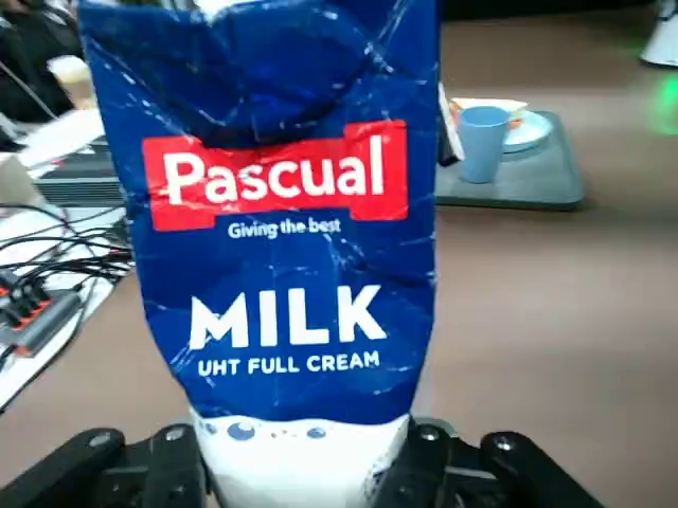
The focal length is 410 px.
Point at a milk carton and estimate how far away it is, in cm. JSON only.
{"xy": [264, 255], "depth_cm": 8.2}
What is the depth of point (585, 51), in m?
1.138
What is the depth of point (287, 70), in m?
0.073
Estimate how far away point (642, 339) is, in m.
0.426
